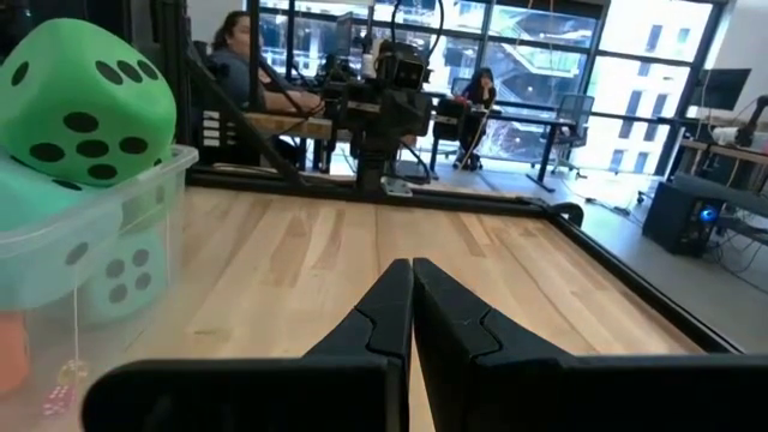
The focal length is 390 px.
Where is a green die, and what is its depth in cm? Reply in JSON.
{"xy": [89, 109], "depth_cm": 23.1}
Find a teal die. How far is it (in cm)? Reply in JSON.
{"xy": [46, 258], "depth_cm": 22.6}
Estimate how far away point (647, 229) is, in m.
3.435
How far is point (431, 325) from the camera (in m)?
0.082
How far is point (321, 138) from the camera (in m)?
1.722
